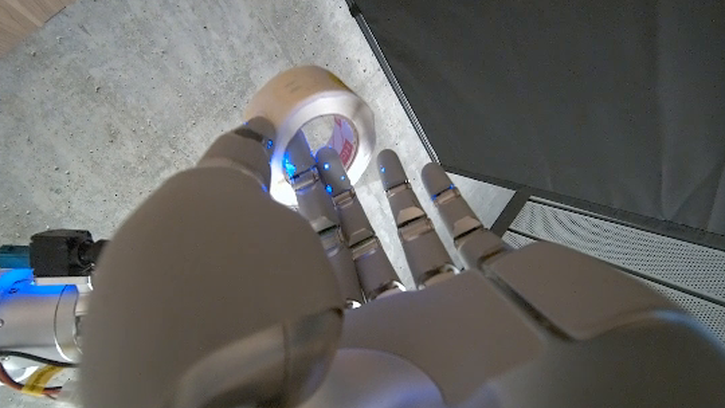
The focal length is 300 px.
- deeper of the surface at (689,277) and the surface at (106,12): The surface at (689,277)
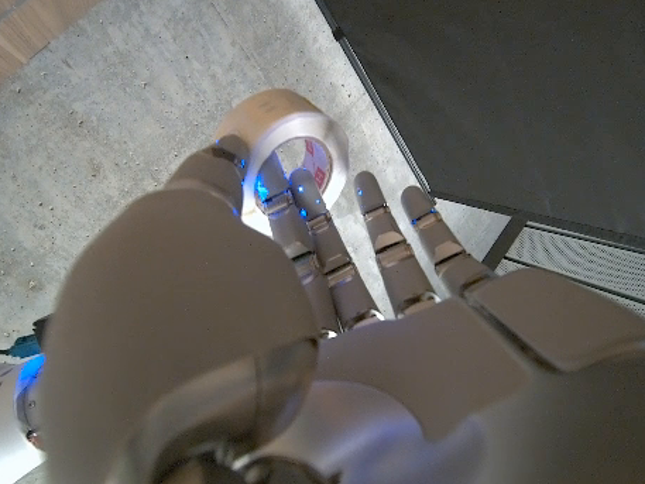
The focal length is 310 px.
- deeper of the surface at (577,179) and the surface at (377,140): The surface at (377,140)
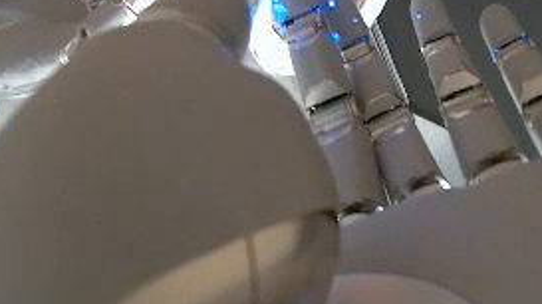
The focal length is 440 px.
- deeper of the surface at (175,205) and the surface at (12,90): The surface at (12,90)
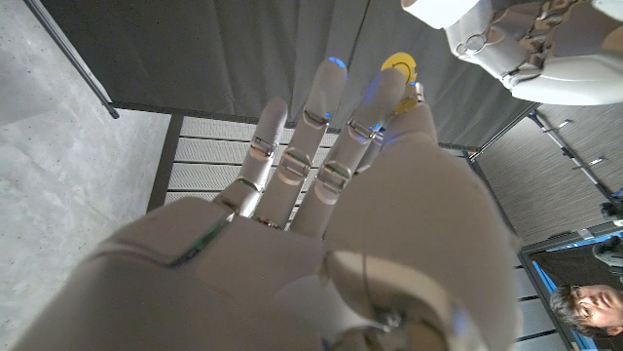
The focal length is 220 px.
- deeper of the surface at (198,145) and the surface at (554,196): The surface at (554,196)
